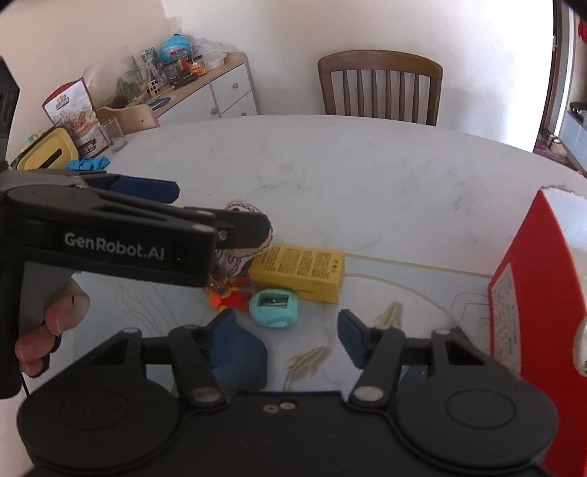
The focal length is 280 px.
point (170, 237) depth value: 92 mm
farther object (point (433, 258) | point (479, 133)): Point (479, 133)
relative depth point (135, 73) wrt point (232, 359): 558 mm
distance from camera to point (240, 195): 337 mm
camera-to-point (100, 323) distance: 233 mm
